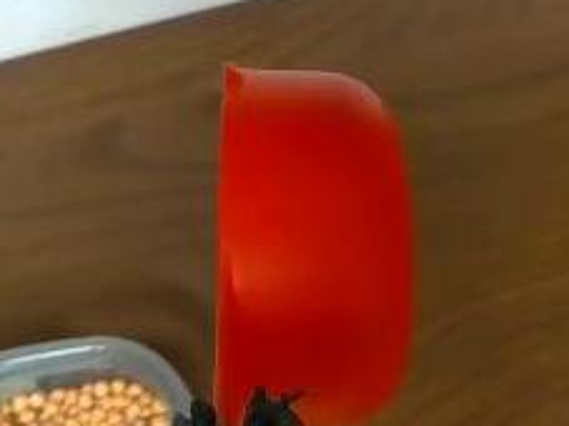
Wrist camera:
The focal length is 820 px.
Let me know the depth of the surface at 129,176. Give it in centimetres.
45.0 cm, roughly.
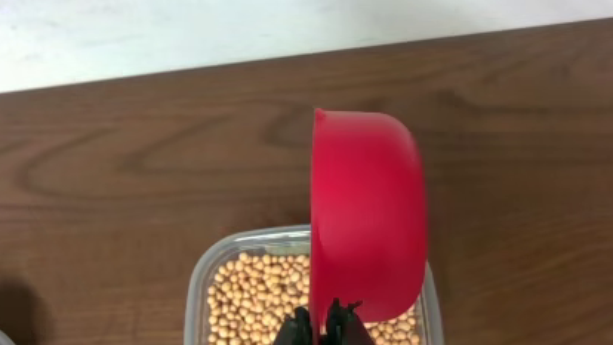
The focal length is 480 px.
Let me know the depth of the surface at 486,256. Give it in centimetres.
37.9 cm, roughly.
